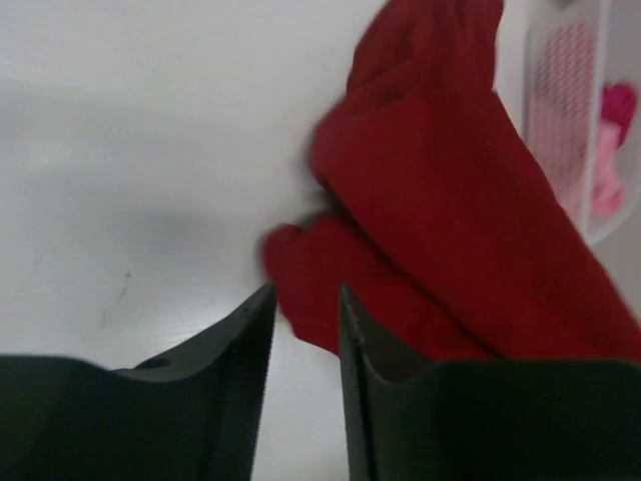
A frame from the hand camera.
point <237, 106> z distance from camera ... 29 centimeters
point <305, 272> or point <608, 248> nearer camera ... point <305, 272>
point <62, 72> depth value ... 22 centimeters
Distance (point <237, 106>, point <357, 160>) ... 10 centimeters
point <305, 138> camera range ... 34 centimeters
